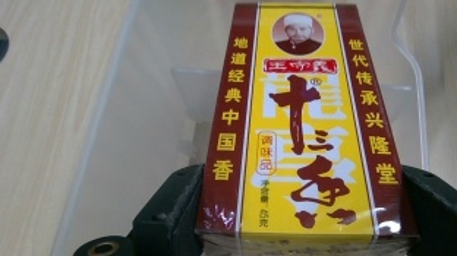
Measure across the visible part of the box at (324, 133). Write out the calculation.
Actual size ≈ 5.4 cm
Edge pixels: (211, 132), (392, 135)
Size in the image = √((392 - 211)² + (135 - 132)²) = 181 px
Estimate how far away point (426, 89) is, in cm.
23.1
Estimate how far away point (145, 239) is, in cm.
6.7
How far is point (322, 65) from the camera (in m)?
0.121
